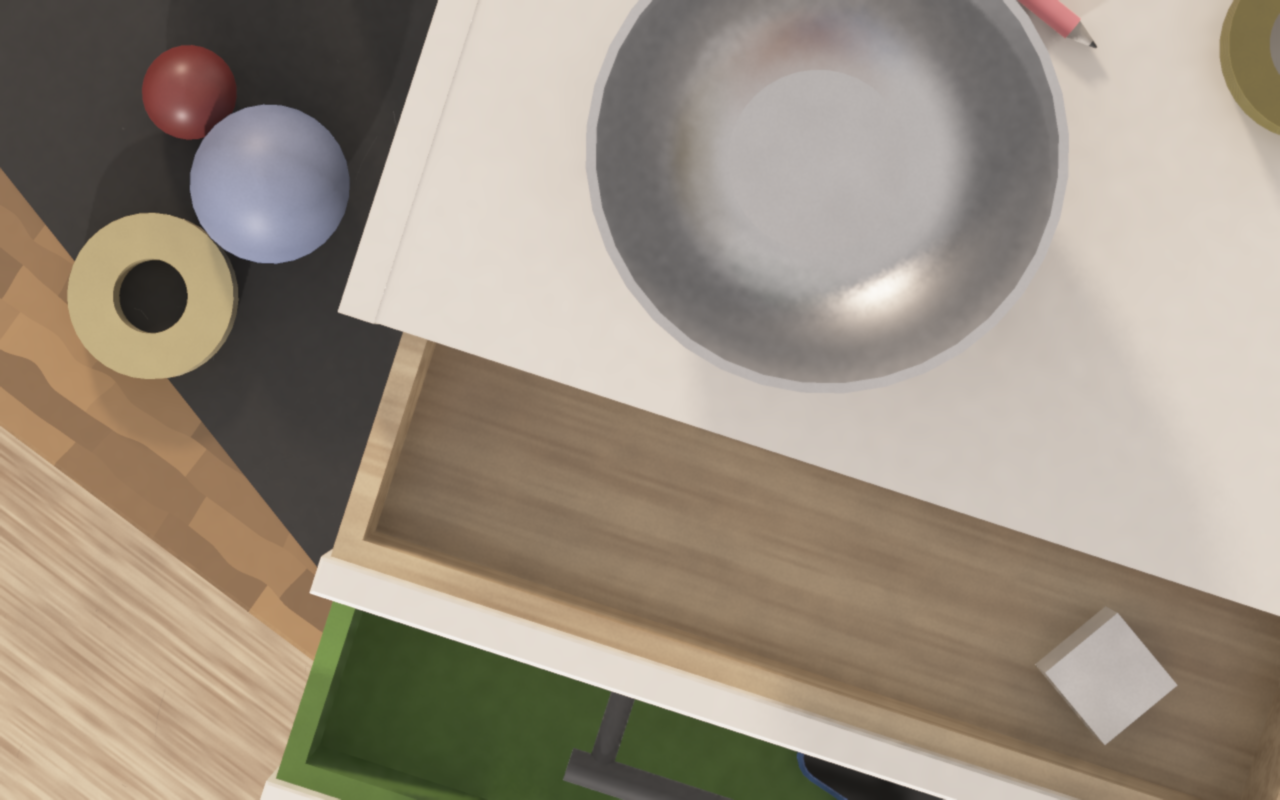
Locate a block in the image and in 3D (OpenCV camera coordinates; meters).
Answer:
(1106, 674), at (0.151, 0.089, 1.173)

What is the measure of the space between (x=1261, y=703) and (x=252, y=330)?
1.743 feet

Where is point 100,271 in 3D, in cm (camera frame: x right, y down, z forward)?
(-22.9, -5.5, 153.9)

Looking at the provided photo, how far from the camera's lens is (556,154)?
1119 millimetres

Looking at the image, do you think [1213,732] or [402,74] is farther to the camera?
[402,74]

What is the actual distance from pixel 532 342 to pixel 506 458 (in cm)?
9.2

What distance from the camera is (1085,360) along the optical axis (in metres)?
1.12

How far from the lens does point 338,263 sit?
1558mm

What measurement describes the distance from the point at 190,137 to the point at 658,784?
1.568 ft

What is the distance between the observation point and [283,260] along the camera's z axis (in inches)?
59.80

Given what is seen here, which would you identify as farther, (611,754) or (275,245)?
(275,245)

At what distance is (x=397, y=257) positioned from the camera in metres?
1.12

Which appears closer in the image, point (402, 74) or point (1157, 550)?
point (1157, 550)

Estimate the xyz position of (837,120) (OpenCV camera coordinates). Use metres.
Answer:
(0.061, -0.086, 1.114)

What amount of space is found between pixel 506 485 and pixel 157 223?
1.267ft

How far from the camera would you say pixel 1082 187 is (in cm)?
111.9

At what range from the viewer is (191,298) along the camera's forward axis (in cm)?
153.9

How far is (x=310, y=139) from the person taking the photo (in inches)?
59.16
